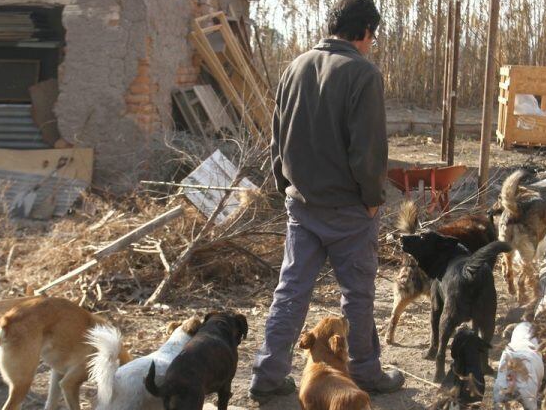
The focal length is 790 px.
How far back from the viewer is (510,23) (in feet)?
63.3

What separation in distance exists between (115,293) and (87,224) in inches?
59.8

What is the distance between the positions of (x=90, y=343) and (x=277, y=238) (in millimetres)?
3544

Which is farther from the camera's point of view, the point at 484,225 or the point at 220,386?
the point at 484,225

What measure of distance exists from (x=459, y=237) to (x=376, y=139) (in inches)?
95.8

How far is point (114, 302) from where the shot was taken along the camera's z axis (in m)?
6.47

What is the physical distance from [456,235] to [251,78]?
644cm

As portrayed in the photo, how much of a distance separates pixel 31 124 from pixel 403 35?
435 inches

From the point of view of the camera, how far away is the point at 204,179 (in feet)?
28.1

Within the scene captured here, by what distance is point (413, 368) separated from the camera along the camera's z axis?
17.9 ft

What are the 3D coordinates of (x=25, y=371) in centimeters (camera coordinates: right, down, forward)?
(-131, 88, 417)

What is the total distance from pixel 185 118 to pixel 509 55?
10.8m

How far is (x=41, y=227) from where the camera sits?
906cm

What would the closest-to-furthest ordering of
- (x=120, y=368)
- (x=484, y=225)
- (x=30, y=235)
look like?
1. (x=120, y=368)
2. (x=484, y=225)
3. (x=30, y=235)

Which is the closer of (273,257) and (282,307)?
(282,307)

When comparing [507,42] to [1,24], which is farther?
[507,42]

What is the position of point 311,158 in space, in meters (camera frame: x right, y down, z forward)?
(0.22, -0.26, 4.48)

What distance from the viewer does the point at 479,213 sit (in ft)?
27.7

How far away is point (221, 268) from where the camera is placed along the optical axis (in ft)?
23.5

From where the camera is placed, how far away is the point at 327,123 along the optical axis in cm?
441

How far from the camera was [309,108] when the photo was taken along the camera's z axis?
175 inches

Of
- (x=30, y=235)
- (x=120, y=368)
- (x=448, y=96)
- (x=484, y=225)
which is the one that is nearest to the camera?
(x=120, y=368)

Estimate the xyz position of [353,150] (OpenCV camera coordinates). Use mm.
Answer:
(442, -299, 4328)
